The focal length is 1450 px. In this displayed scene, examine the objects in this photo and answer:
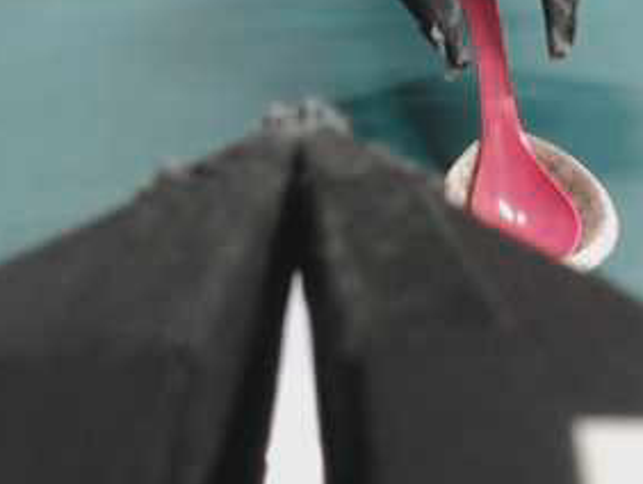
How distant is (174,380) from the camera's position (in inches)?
2.54

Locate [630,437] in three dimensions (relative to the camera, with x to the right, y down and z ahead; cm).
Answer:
(1.3, 0.8, 6.1)

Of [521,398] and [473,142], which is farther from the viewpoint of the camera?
[473,142]

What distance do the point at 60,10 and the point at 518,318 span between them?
2.046ft

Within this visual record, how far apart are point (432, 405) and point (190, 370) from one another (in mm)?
11

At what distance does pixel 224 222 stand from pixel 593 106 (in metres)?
0.531

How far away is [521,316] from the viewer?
7.1 centimetres

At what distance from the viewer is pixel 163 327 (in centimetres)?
6.9

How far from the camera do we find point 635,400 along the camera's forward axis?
0.065 meters

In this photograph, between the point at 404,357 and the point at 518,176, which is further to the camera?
the point at 518,176

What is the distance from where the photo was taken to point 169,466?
61mm

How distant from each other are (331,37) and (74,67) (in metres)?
0.115

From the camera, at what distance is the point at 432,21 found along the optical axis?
51.8 centimetres

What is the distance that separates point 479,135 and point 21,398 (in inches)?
20.60

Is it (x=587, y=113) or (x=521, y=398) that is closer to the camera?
(x=521, y=398)

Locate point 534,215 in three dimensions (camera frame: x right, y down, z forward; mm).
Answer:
(77, -10, 526)

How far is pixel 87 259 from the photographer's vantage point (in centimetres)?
7.9

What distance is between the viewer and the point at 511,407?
0.063 m

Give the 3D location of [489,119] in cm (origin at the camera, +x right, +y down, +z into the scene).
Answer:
(6.2, -4.5, 53.7)

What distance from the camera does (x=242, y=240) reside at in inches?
3.35
